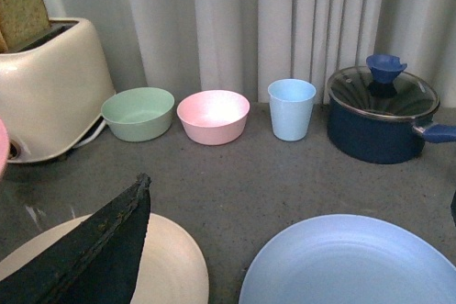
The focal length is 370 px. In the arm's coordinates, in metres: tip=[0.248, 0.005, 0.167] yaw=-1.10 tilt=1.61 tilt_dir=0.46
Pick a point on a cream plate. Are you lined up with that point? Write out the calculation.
Cream plate: at (172, 272)
Where the gripper would land, going straight down: below the picture
Offset right in the picture ≈ -0.112 m
Offset up in the picture ≈ 0.172 m
Picture right, in the arm's axes = (cos(yaw), sin(yaw)) = (cos(-1.10), sin(-1.10)) = (0.454, -0.891)
Picture up, in the arm's axes = (-sin(yaw), cos(yaw)) = (0.891, 0.454)
Move = offset right × picture right + offset up × picture up = -0.112 × (0.454, -0.891) + 0.172 × (0.891, 0.454) = (0.102, 0.178) m
Goal = tip + move = (0.248, 0.005) + (0.102, 0.178) = (0.350, 0.183) m
Length of the move = √(0.102² + 0.178²) = 0.205 m
Lined up (within 0.02 m)? 0.205 ≥ 0.02, so no
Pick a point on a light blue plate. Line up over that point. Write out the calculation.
Light blue plate: at (360, 275)
Where the gripper would land, going straight down: below the picture
Offset right in the picture ≈ 0.081 m
Offset up in the picture ≈ 0.177 m
Picture right, in the arm's axes = (cos(yaw), sin(yaw)) = (cos(-1.10), sin(-1.10)) = (0.454, -0.891)
Picture up, in the arm's axes = (-sin(yaw), cos(yaw)) = (0.891, 0.454)
Move = offset right × picture right + offset up × picture up = 0.081 × (0.454, -0.891) + 0.177 × (0.891, 0.454) = (0.194, 0.008) m
Goal = tip + move = (0.248, 0.005) + (0.194, 0.008) = (0.442, 0.013) m
Length of the move = √(0.194² + 0.008²) = 0.194 m
Lined up to begin with (within 0.02 m)? 0.194 ≥ 0.02, so no
